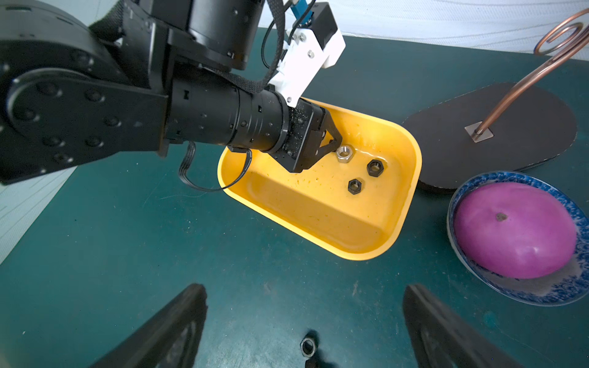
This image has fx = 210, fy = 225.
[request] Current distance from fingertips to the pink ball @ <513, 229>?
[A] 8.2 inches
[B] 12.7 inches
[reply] [A]
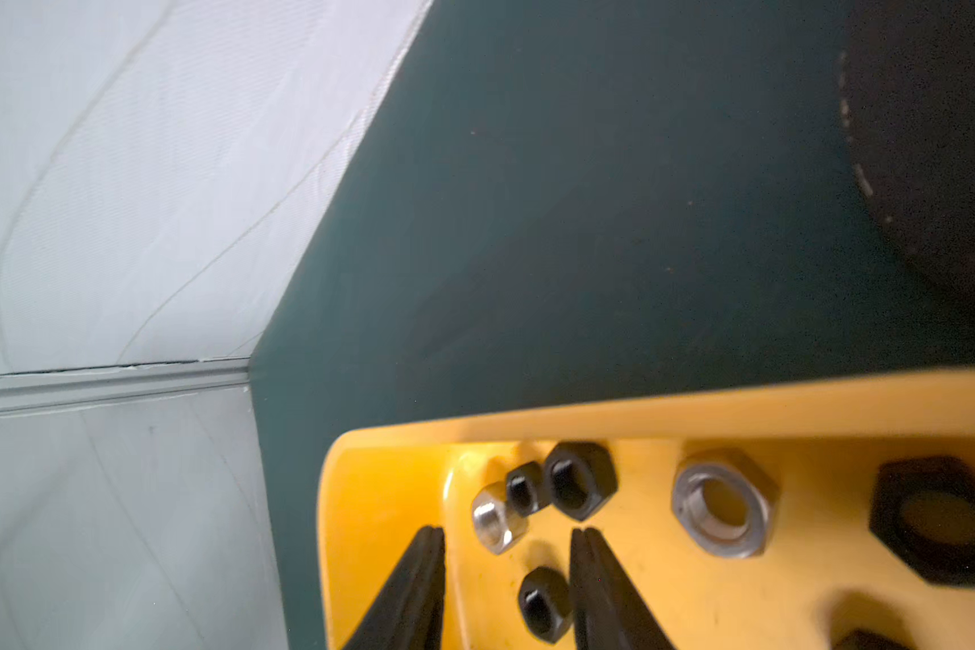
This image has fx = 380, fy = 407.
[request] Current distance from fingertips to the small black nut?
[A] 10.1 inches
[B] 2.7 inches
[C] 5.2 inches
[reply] [B]
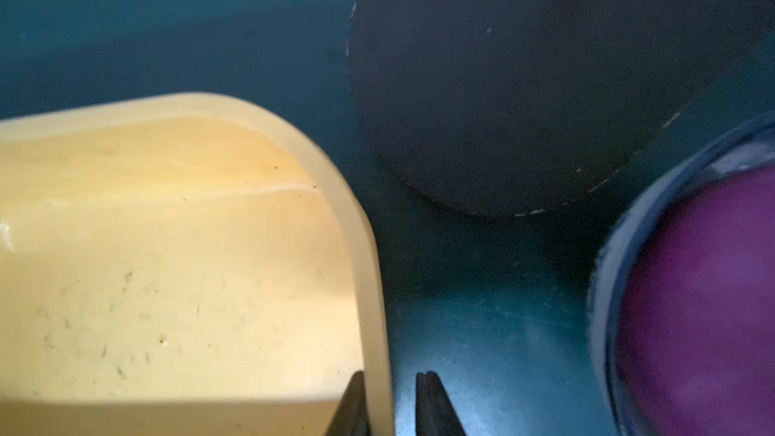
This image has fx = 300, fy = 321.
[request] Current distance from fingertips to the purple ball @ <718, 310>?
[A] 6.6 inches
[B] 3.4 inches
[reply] [B]
